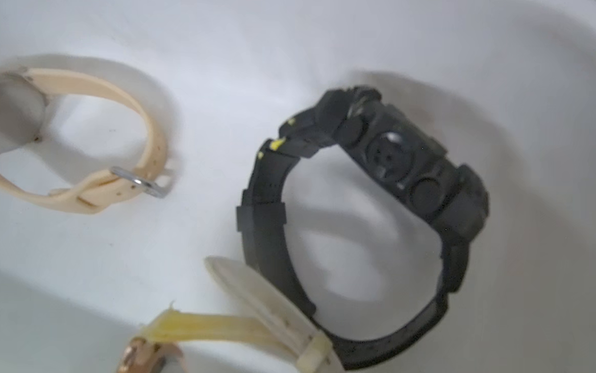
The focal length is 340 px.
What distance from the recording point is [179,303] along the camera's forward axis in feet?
0.480

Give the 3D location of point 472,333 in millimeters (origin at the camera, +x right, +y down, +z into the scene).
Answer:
(65, 51, 117)

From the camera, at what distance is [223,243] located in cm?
14.6

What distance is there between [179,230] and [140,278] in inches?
1.00

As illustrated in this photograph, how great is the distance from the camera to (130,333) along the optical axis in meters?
0.148

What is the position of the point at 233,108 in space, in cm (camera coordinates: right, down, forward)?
(-2.6, -3.0, 15.5)

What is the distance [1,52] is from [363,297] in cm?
17.4

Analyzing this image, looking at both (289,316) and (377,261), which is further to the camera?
(377,261)

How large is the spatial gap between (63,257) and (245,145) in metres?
0.093

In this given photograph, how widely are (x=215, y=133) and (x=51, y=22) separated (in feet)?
0.249

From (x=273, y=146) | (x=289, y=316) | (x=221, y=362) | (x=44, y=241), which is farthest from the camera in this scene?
(x=44, y=241)

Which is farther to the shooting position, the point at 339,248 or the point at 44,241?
the point at 44,241

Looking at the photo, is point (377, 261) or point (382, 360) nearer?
point (382, 360)

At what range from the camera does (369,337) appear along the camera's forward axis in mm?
126

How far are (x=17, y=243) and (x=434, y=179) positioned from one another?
0.181 metres

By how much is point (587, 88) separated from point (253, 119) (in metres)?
0.115

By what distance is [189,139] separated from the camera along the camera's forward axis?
6.21 inches

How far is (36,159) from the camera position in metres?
0.173

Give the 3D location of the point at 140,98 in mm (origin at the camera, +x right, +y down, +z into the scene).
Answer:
(-68, -35, 166)

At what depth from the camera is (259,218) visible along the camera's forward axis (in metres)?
0.124

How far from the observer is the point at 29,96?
0.164 metres

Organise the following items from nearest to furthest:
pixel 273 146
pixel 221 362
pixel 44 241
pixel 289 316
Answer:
pixel 289 316 → pixel 273 146 → pixel 221 362 → pixel 44 241

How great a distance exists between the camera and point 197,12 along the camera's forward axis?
0.126 m
